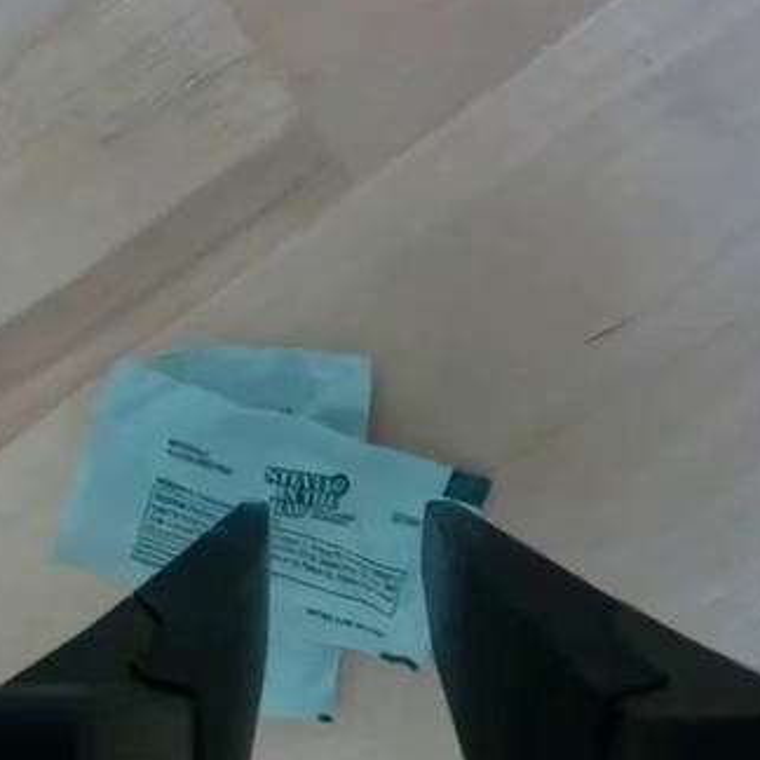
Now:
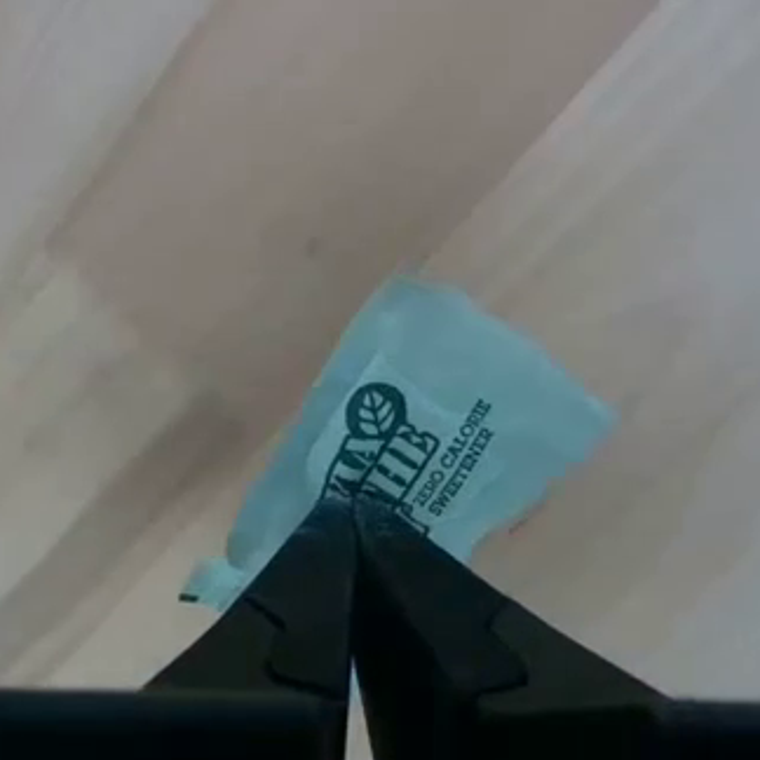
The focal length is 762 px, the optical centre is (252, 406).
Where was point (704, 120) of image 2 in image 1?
out of view
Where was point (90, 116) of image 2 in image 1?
out of view
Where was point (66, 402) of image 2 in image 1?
[158, 100]
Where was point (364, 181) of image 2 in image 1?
out of view
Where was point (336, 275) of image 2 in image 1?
[481, 18]
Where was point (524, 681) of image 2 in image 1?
on the gripper
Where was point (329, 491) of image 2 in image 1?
moved
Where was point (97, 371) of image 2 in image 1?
[200, 73]
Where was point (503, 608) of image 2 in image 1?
on the gripper
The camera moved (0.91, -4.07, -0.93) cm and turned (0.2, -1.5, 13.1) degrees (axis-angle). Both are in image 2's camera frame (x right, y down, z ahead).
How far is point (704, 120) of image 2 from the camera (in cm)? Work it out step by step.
Match in image 1: out of view, so can't triangulate
Depth by eye ≈ 10.5 cm
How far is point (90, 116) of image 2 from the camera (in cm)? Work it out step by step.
Match in image 1: out of view, so can't triangulate
Depth by eye ≈ 11.6 cm
